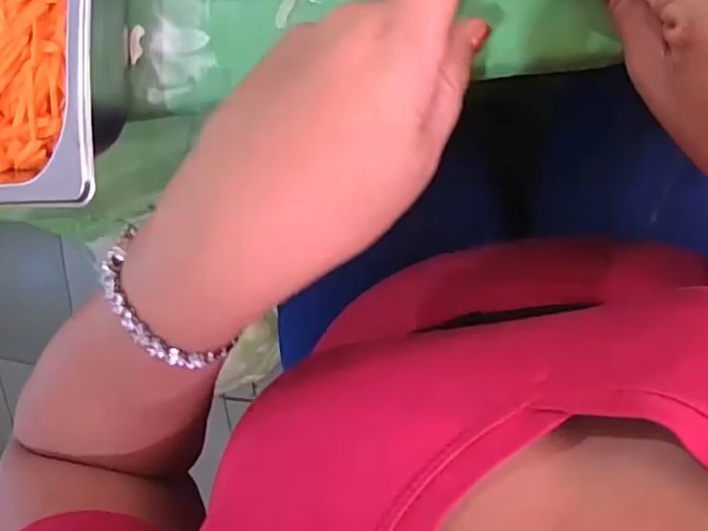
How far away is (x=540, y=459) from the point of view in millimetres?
184

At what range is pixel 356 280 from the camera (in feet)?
1.28

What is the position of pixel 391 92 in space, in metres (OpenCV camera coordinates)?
(0.010, -0.051, 0.174)

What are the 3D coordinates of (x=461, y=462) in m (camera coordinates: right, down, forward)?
(0.029, 0.059, 0.175)

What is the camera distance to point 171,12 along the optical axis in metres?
0.29

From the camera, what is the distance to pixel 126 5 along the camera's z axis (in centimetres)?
29.4

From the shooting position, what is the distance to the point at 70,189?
0.26 metres

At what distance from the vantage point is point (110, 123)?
303 mm

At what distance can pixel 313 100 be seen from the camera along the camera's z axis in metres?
0.17

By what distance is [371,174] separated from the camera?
0.18 meters

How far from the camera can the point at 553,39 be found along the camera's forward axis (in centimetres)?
23.0
